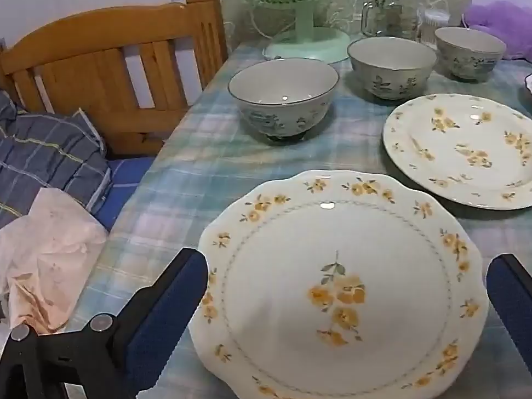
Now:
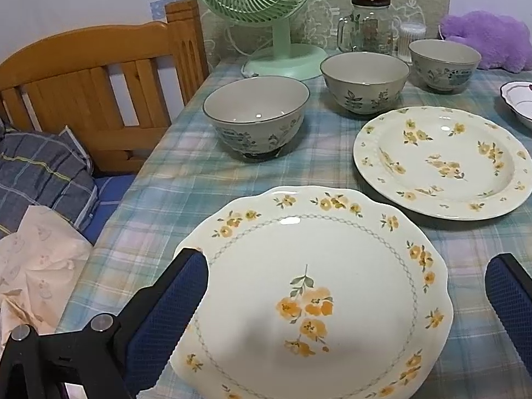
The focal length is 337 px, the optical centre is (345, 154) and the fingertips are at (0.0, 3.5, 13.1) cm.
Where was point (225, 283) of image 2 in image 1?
[253, 270]
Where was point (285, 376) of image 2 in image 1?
[317, 366]
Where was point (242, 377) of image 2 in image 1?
[273, 368]
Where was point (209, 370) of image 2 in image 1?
[238, 361]
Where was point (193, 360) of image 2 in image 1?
[221, 351]
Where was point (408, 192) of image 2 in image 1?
[441, 179]
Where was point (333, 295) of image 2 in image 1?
[365, 283]
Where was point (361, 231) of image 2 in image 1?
[393, 218]
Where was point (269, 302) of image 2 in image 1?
[299, 290]
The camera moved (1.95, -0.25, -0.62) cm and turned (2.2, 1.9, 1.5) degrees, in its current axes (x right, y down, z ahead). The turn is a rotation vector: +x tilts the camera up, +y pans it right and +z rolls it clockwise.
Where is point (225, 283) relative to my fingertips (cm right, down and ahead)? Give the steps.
Match in image 1: (253, 270)
Lens distortion: too large to triangulate
Estimated depth: about 24.4 cm
Right of the camera: about -9.6 cm
Down from the camera: about 10.4 cm
From the fingertips = (right, down, depth) - fingertips = (-9.6, 10.4, 24.4) - (0.0, 3.5, 13.1) = (-9.6, 6.9, 11.3) cm
Between the fingers? no
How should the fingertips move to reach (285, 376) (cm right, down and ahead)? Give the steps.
Match in image 1: (317, 366)
Lens distortion: too large to triangulate
Estimated depth: about 18.8 cm
Right of the camera: about -4.0 cm
Down from the camera: about 14.9 cm
From the fingertips = (right, down, depth) - fingertips = (-4.0, 14.9, 18.8) - (0.0, 3.5, 13.1) = (-4.0, 11.4, 5.7) cm
Between the fingers? no
